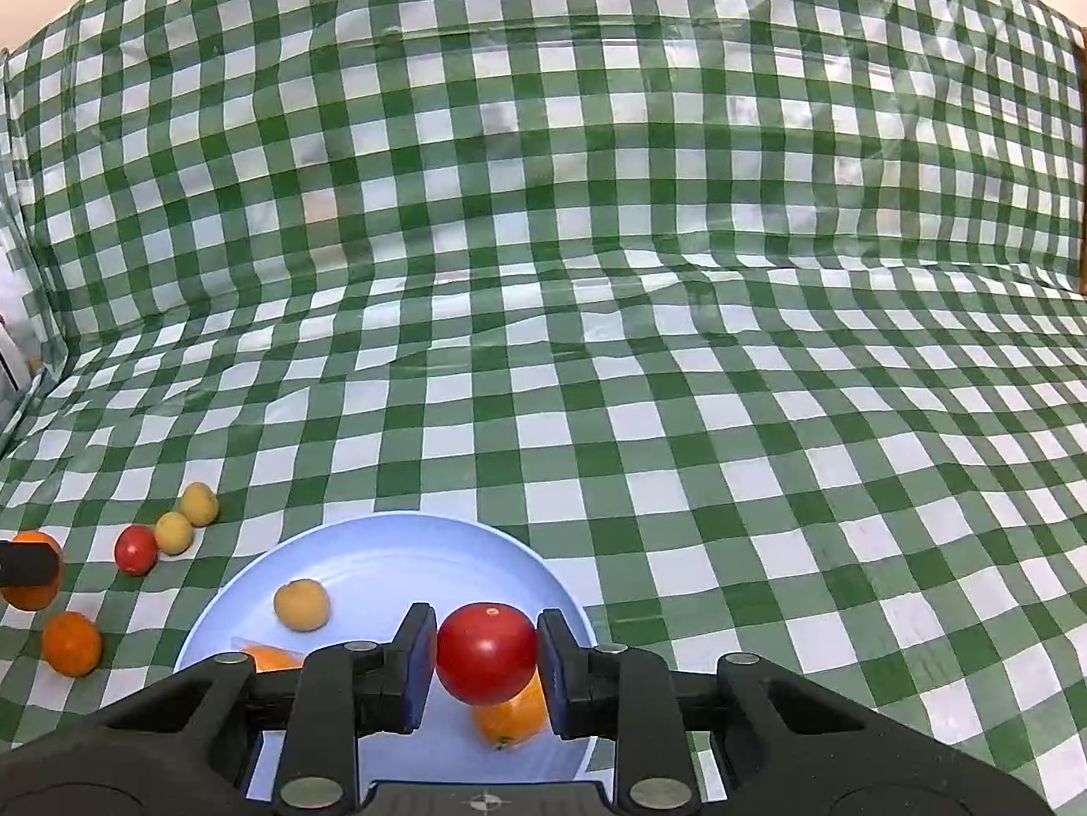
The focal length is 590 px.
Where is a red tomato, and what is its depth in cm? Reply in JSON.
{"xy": [485, 657], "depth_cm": 12.7}
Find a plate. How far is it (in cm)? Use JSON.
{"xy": [380, 564], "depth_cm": 30.9}
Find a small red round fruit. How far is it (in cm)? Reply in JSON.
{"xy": [134, 550], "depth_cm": 32.2}
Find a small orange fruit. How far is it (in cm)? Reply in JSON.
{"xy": [503, 725], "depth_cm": 22.5}
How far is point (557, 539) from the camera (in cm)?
32.1
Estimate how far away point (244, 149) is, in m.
0.475
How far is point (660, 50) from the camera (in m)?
0.436
